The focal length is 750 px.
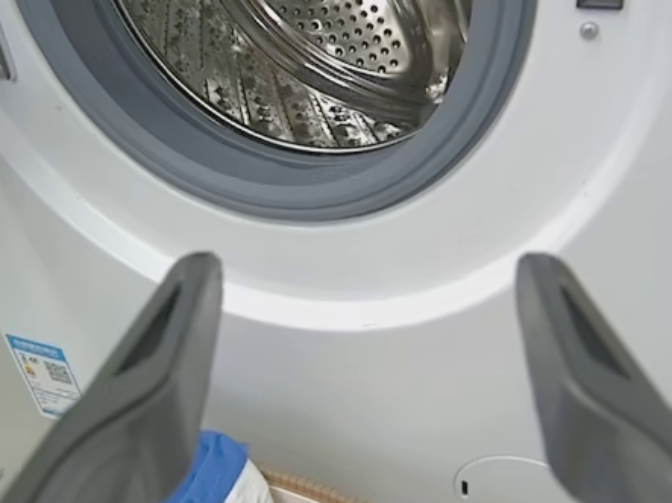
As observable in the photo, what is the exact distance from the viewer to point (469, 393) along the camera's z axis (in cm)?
52.9

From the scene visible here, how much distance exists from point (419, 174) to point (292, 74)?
16.91 inches

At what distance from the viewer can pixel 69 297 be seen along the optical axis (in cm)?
63.9

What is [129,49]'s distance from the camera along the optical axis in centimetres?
56.2

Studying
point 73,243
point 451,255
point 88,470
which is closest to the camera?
point 88,470

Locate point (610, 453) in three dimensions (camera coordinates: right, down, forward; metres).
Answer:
(0.029, 0.021, 0.079)

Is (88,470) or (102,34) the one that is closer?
(88,470)

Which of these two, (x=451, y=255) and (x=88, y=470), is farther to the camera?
(x=451, y=255)

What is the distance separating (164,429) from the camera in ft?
0.293

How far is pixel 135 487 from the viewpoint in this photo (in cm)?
8.2

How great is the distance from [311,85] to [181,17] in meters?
0.158

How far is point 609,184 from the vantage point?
40.1cm

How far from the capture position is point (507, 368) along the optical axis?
50.2 cm

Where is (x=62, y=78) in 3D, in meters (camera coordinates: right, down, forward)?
(-0.194, -0.123, 0.530)

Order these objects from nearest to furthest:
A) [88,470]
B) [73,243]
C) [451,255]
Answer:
[88,470] → [451,255] → [73,243]

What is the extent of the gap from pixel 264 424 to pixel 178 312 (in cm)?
56.0

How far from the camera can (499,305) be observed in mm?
472

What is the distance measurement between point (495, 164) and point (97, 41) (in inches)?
11.73

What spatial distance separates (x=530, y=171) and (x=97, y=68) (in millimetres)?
309

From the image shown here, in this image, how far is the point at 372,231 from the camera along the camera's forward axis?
499 mm

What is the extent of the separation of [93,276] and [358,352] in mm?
228

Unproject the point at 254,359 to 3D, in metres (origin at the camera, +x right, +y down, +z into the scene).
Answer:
(-0.066, 0.085, 0.595)
